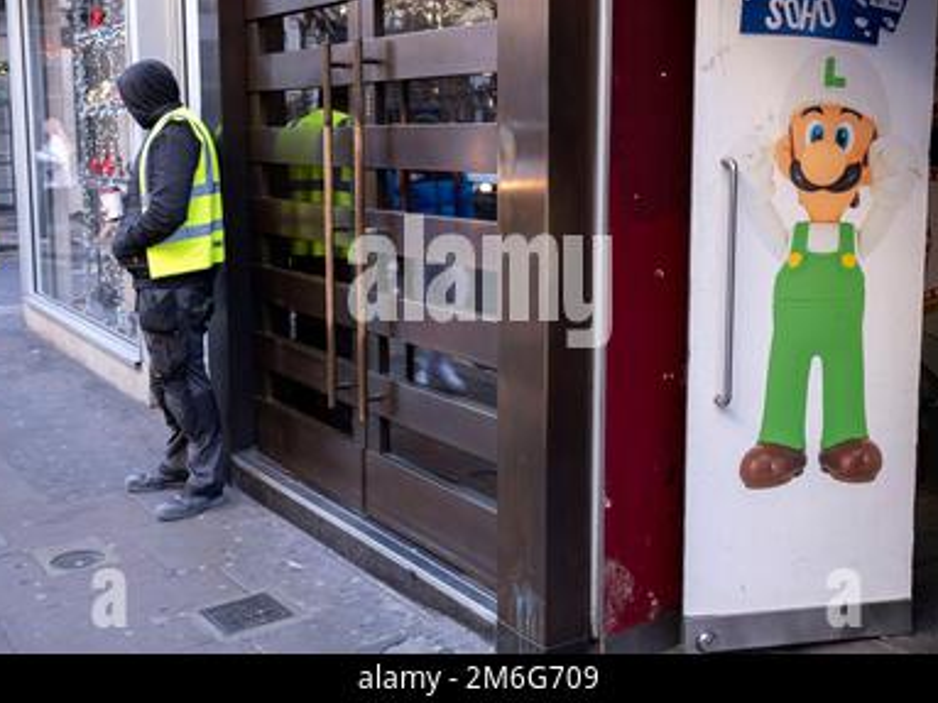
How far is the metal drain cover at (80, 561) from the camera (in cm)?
446.5
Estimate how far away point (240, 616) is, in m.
3.945
